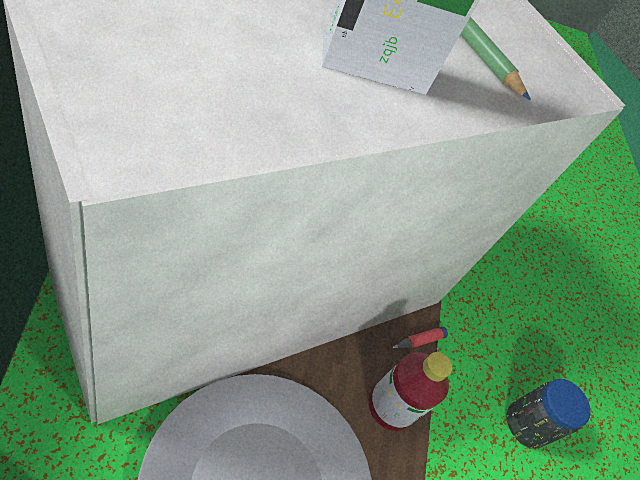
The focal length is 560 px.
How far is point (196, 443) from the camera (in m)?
0.64
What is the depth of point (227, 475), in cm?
63.5
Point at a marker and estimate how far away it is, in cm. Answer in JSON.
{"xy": [423, 338], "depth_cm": 80.0}
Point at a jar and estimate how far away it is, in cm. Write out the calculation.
Position in the image: (548, 413)
Opposite edges: (511, 431), (584, 395)
Span in pixels = √((584 - 511)² + (431 - 395)²) = 81 px
Real span ≈ 10.9 cm
Distance from the camera = focal length × real span / span in pixels = 560 × 10.9 / 81 = 75.4 cm
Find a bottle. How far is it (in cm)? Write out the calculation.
Position in the image: (410, 390)
Opposite edges: (393, 369), (430, 409)
Span in pixels = √((430 - 393)² + (409 - 369)²) = 54 px
Real span ≈ 6.2 cm
Distance from the camera = focal length × real span / span in pixels = 560 × 6.2 / 54 = 64.3 cm
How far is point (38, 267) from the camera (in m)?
1.48
